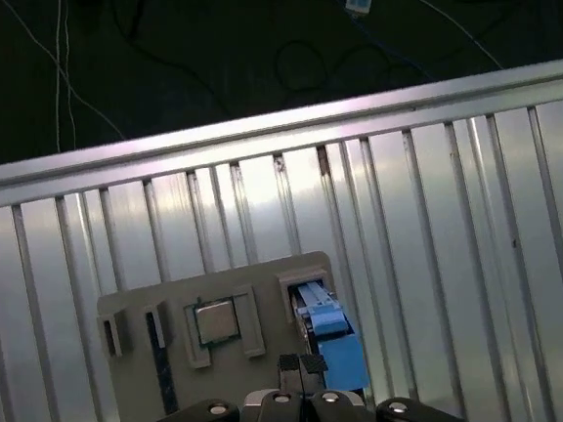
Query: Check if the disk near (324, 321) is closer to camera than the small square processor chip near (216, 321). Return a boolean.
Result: true
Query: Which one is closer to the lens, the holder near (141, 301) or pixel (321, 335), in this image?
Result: Pixel (321, 335).
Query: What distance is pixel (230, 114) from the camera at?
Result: Somewhere near 1.183 m.
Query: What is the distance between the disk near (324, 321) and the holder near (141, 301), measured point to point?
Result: Roughly 0.204 m in a straight line.
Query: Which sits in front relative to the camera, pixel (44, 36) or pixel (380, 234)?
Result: pixel (380, 234)
